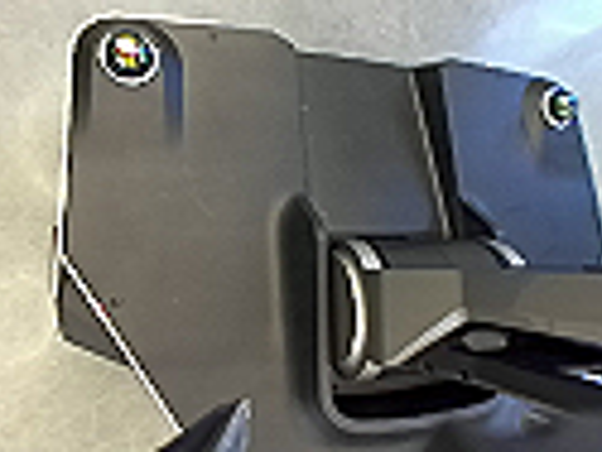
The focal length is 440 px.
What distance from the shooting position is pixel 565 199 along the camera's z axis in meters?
0.58

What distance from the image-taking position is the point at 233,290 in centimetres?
40.9

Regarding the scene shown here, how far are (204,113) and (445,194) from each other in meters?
0.30

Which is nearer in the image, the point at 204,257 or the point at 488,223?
the point at 204,257

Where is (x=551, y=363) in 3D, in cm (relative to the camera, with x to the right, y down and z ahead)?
(16.4, 9.0, 28.4)

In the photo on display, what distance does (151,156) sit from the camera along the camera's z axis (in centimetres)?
41.8

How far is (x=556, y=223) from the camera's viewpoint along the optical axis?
0.57 m

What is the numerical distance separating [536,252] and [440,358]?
1.021 ft

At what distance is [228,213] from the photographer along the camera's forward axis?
424 mm

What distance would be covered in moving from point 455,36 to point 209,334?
32.92 inches

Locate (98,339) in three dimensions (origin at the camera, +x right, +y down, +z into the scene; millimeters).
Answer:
(-184, 103, 401)

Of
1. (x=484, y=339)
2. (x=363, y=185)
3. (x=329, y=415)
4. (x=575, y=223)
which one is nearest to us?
(x=484, y=339)

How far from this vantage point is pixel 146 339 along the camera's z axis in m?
0.38

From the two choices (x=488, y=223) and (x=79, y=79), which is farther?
(x=488, y=223)

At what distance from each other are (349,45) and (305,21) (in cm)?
9.6

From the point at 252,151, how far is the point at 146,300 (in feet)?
0.58

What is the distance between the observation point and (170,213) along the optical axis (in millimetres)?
412

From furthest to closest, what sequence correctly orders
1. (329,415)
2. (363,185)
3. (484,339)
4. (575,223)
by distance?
(575,223) → (363,185) → (329,415) → (484,339)

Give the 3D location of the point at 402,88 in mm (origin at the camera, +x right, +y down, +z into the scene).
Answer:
(136, -186, 588)

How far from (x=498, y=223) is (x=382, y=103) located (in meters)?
0.21

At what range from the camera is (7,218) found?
656mm

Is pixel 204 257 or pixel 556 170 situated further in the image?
pixel 556 170

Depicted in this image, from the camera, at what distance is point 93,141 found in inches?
15.95
